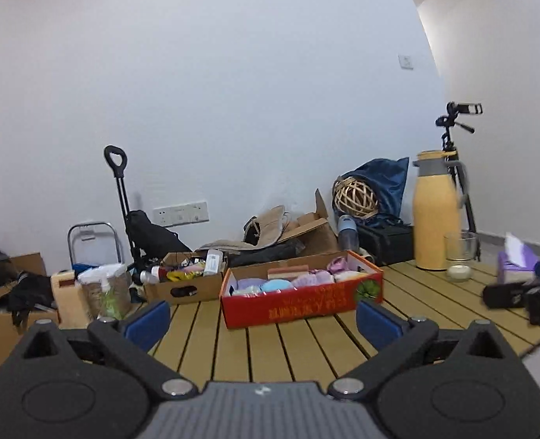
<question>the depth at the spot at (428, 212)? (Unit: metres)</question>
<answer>0.659 metres</answer>
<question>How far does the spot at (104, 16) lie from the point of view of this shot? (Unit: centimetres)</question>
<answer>112.0 centimetres</answer>
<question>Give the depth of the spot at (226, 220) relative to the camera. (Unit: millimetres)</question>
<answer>1298 millimetres</answer>
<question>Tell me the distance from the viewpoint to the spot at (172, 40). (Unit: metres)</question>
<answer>1.192 metres</answer>
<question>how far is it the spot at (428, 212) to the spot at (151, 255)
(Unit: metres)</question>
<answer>0.942 metres</answer>
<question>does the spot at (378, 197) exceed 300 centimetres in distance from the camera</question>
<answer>no</answer>
